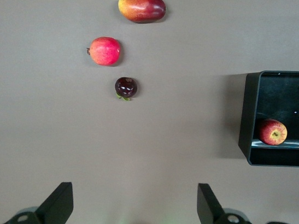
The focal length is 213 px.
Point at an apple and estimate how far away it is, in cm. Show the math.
Location: (273, 132)
Endpoints: (273, 119), (273, 145)
Apparent size = 145 − 119 = 26 px
Actual size ≈ 6.9 cm
Distance = focal length × actual size ÷ apparent size = 213 × 6.9 ÷ 26 = 56.5 cm
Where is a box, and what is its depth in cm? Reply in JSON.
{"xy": [247, 117], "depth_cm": 56.4}
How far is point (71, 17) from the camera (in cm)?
58.8
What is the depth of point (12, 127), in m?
0.67
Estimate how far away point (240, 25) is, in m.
0.56
